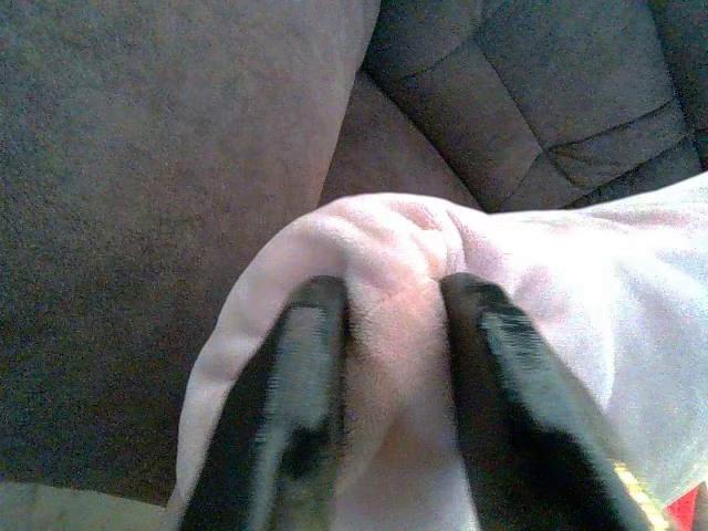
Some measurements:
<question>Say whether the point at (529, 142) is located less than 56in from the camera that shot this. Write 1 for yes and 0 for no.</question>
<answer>1</answer>
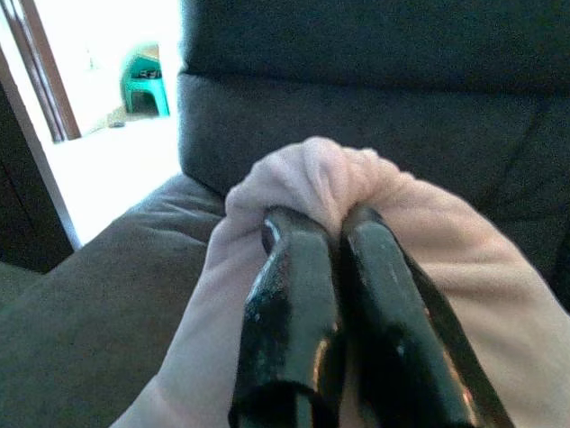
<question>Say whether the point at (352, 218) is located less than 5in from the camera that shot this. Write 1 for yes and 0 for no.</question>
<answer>1</answer>
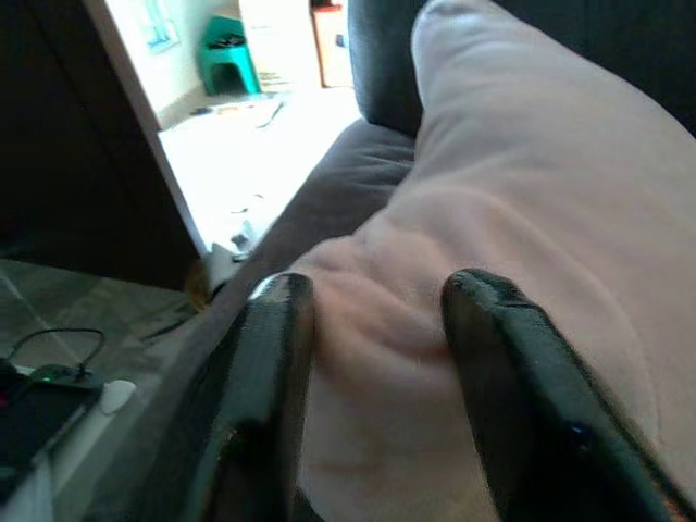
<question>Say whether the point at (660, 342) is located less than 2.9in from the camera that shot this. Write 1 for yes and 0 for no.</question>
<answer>0</answer>
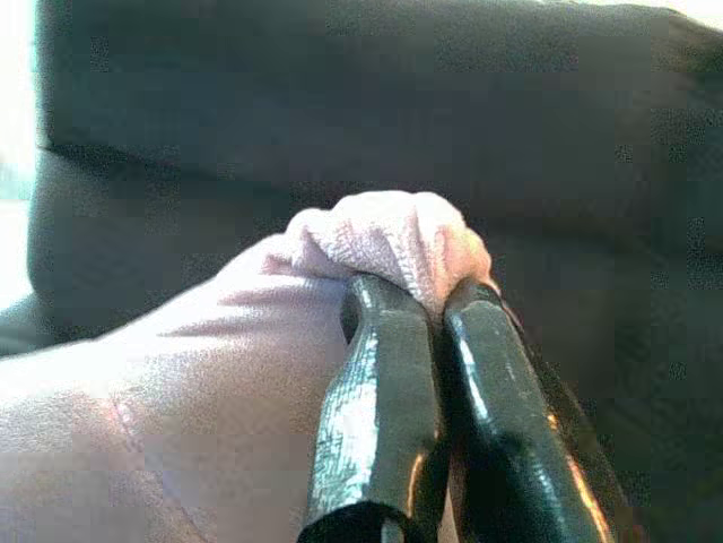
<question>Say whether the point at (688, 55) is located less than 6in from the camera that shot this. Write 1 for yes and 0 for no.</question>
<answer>0</answer>
